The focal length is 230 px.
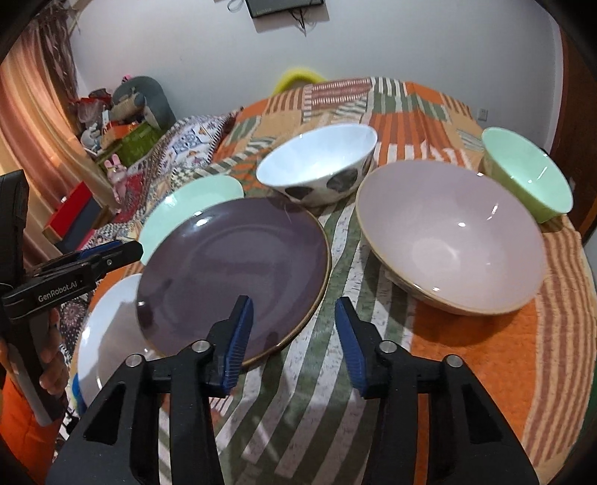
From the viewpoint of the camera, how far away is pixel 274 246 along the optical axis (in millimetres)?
214

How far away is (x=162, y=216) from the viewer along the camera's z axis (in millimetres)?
336

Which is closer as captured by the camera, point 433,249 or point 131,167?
point 433,249

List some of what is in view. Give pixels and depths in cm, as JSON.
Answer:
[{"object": "bed", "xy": [466, 354], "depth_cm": 10.7}]

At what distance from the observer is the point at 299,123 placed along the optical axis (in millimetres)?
540

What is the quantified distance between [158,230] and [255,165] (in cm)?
19.0

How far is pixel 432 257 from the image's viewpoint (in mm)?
168

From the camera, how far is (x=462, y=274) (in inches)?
5.78

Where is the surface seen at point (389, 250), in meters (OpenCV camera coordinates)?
(0.076, 0.002, 0.169)

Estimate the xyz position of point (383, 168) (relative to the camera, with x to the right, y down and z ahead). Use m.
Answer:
(0.078, -0.068, 0.178)

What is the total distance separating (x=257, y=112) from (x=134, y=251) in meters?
0.60

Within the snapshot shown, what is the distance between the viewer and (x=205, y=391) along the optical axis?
0.06m

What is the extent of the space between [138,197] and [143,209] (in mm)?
102

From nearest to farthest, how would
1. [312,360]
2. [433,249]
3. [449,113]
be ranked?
[312,360] → [433,249] → [449,113]

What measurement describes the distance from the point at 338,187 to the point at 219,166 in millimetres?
305

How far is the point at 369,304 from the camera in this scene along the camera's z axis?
0.15 meters

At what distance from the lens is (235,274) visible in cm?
20.6

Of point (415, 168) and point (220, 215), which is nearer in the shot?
point (415, 168)
